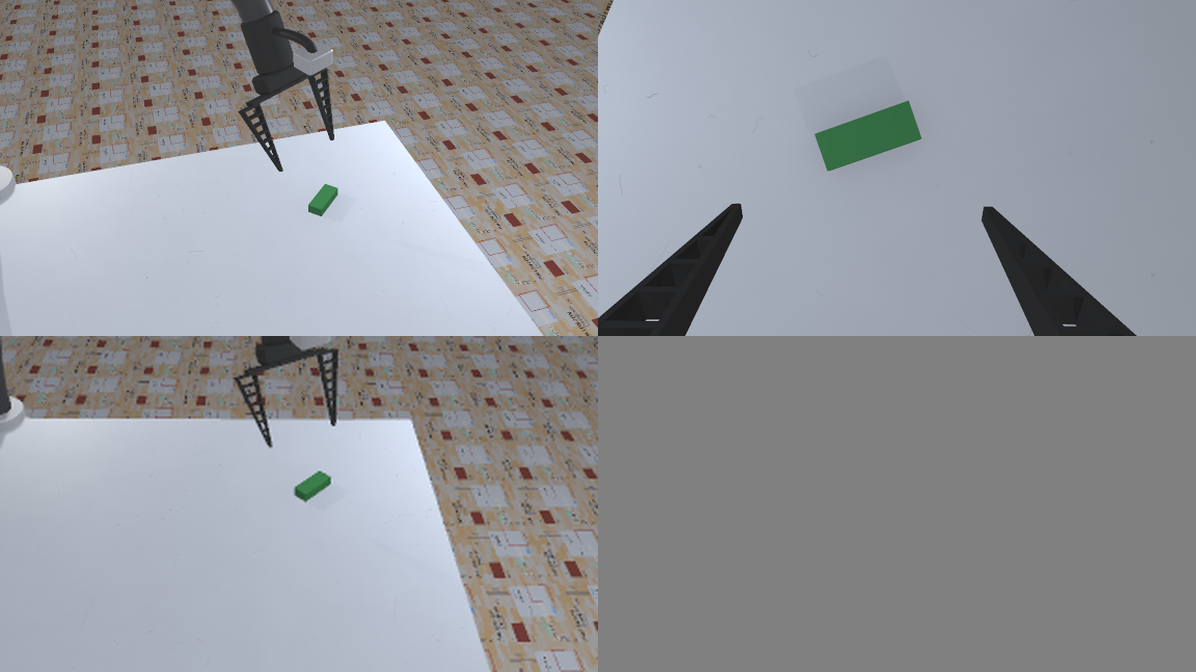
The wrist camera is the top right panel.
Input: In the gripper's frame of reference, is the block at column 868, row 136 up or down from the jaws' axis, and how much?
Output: Up 8 mm.
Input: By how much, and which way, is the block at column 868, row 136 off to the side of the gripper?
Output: Right 3 mm.
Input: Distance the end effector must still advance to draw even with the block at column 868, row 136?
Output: 74 mm.
